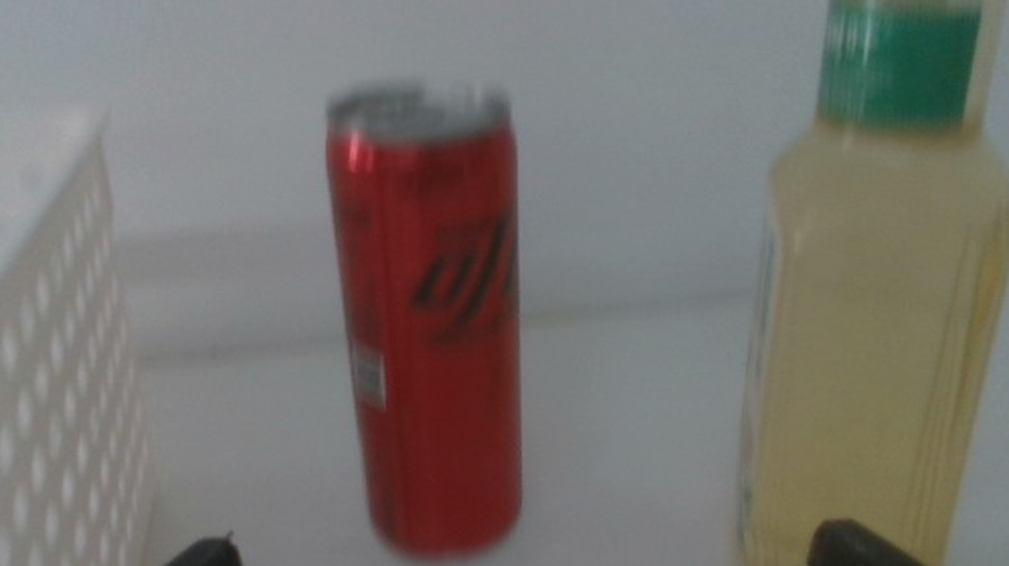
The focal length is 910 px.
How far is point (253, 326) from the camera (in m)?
0.47
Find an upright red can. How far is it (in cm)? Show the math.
Location: (427, 320)
Opposite edges: (347, 323), (519, 320)
Size in the image = sqrt((519 - 347)**2 + (323 - 320)**2) = 172 px
Real size ~ 5.4 cm
Distance = focal length * real size / size in the image = 910 * 5.4 / 172 = 28.6 cm
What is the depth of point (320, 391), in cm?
42.2
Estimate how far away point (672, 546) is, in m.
0.32
